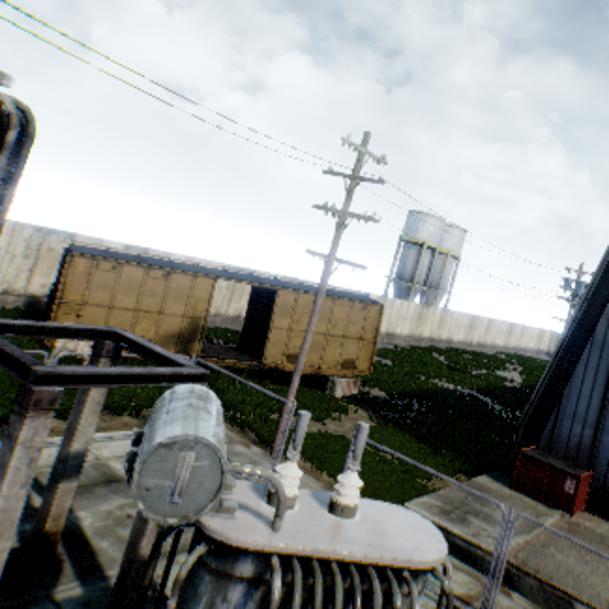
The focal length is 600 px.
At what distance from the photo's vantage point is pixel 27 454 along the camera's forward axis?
7.73m

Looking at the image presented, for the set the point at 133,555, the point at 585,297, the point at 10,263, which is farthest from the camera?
the point at 10,263

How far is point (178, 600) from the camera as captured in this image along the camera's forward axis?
6.89 m

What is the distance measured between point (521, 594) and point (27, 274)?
74.2 ft

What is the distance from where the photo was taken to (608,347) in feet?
58.7

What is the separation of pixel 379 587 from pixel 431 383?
29.4 m

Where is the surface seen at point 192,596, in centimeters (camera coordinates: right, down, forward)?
(-100, 280, 677)

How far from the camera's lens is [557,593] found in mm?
12638

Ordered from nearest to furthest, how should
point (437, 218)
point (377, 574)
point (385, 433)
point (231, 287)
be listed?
1. point (377, 574)
2. point (385, 433)
3. point (231, 287)
4. point (437, 218)

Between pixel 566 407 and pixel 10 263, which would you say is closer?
pixel 566 407

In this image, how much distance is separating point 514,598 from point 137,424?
10786mm

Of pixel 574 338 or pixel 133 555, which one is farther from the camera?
pixel 574 338

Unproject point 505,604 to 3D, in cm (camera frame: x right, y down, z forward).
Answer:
(413, 592, 1260)

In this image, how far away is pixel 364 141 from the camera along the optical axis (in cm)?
1735

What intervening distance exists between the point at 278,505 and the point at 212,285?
60.3 ft

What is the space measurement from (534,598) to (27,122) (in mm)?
12747

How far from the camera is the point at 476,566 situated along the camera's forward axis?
13.8 meters

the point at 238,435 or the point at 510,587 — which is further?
the point at 238,435

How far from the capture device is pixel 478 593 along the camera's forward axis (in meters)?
12.8

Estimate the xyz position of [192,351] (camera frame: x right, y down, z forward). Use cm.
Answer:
(-401, 157, 2460)

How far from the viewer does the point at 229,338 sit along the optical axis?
34267mm

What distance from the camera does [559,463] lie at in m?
17.5

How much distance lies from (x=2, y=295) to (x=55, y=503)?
1846cm
